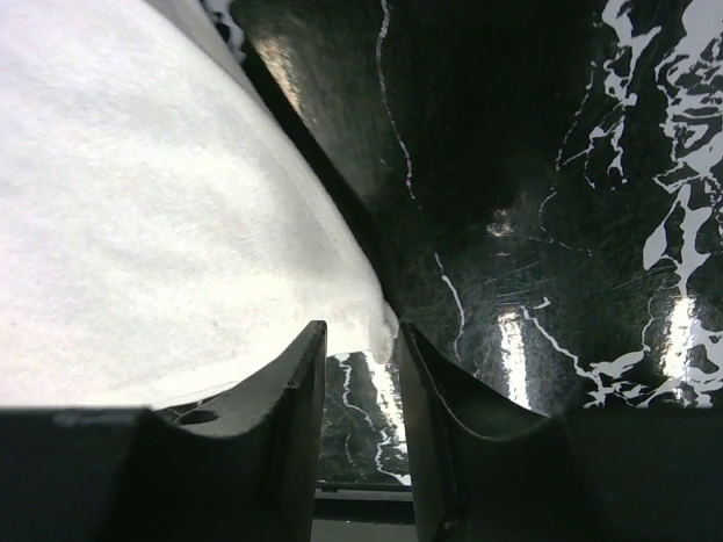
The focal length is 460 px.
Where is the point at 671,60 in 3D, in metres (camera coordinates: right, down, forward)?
(0.080, -0.054, 0.116)

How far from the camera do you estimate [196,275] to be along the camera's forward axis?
0.185 metres

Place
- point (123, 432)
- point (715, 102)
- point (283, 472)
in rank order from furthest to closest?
point (715, 102), point (283, 472), point (123, 432)

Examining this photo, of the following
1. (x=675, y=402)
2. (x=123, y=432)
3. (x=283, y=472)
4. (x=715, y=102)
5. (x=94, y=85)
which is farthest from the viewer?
(x=675, y=402)

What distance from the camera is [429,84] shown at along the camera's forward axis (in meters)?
0.130

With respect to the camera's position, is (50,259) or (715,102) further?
(50,259)

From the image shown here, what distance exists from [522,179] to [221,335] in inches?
5.60

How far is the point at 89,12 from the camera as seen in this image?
133mm

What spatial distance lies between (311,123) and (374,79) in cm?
2.4

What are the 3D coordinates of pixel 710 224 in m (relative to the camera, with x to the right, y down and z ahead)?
(0.108, -0.014, 0.137)

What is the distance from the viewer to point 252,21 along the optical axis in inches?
5.11

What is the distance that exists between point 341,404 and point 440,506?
0.158 m

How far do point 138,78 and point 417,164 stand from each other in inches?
3.56

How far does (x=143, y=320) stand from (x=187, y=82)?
11.8 centimetres

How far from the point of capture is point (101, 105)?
14.8 cm

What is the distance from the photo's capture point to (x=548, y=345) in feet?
0.577

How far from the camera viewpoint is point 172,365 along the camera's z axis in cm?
22.5

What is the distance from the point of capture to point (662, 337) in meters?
0.164

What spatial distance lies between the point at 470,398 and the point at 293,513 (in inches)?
1.50

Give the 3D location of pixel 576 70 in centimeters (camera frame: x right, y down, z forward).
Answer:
(5.8, -5.4, 12.1)

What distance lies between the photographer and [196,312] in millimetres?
199

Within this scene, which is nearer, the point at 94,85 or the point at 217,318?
the point at 94,85

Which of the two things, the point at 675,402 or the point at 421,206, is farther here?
the point at 675,402
